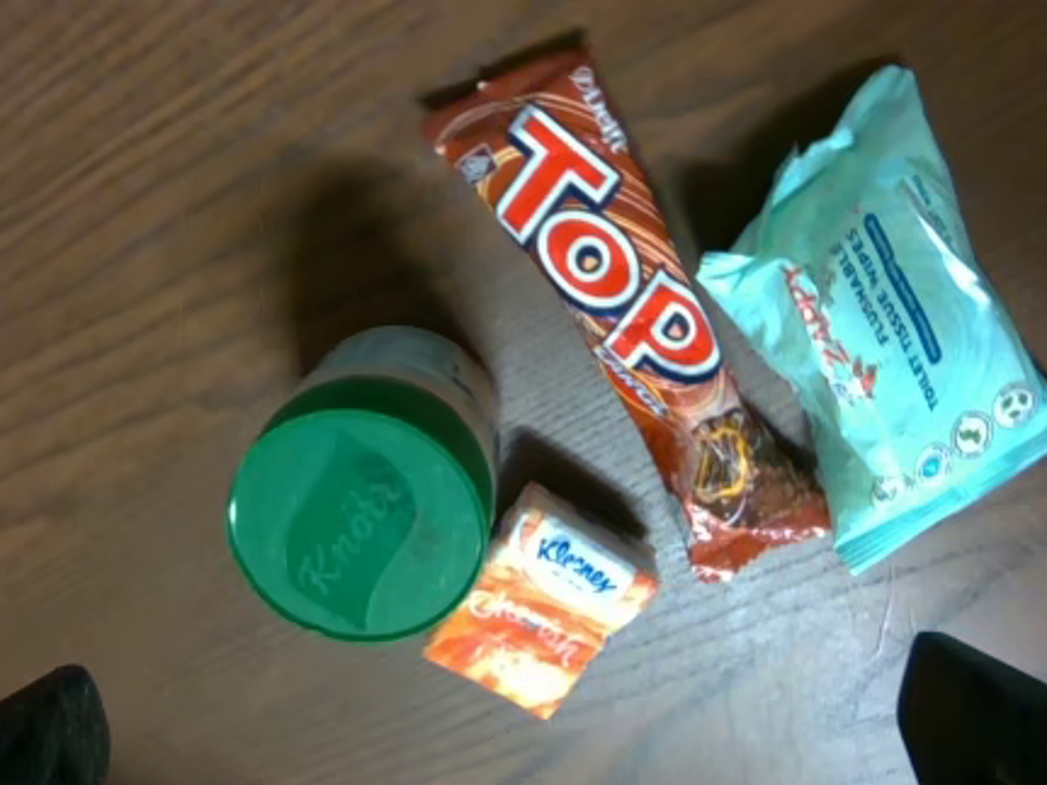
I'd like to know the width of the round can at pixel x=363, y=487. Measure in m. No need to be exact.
0.06 m

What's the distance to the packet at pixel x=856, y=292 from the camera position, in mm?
210 mm

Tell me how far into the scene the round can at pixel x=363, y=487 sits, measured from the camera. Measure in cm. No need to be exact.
19 cm

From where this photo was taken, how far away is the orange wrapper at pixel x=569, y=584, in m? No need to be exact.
0.25 m

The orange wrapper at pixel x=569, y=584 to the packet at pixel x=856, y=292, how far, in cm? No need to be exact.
12 cm

